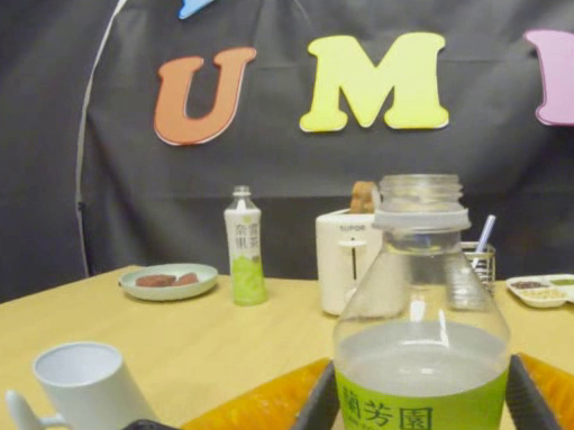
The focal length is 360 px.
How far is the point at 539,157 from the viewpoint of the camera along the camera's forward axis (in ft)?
2.08

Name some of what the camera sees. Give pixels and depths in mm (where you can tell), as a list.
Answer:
- white cup [84,391]
- straw [488,231]: 536 mm
- orange coaster [253,413]: 112 mm
- white appliance [348,256]: 488 mm
- small divided dish [555,290]: 459 mm

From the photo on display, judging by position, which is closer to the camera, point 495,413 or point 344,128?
point 495,413

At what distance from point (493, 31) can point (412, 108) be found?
1.060 feet

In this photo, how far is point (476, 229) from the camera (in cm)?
69.1

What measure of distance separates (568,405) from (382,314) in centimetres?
7.7

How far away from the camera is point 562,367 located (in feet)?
0.83

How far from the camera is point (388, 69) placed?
76.2 centimetres

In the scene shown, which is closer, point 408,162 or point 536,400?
point 536,400

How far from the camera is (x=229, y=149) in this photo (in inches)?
34.48

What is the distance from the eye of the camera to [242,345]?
432 mm

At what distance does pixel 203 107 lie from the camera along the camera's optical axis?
0.91 m

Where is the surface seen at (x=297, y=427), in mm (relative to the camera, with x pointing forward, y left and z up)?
(102, 4, -79)

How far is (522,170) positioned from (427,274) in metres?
0.71

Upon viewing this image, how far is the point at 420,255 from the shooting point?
4.66 inches

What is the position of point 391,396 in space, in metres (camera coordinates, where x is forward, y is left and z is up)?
(0.103, -0.029, -0.070)

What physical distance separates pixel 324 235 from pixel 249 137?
1.487ft

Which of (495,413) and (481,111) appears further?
(481,111)
